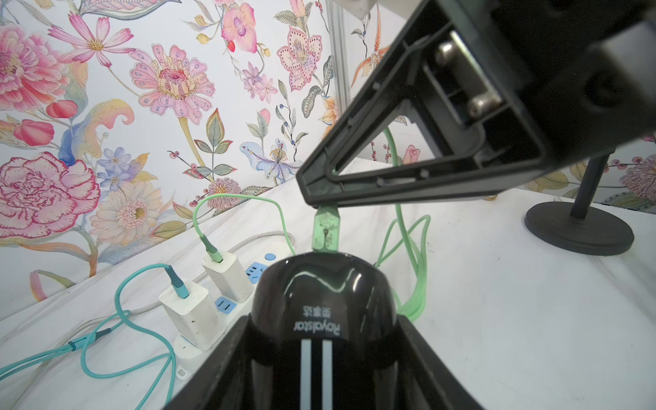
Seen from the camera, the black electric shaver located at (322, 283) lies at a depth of 0.073 m.
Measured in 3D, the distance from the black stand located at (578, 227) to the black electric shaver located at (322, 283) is 0.456 m.
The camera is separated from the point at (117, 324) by 0.331 m.
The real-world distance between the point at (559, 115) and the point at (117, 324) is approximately 0.488 m.
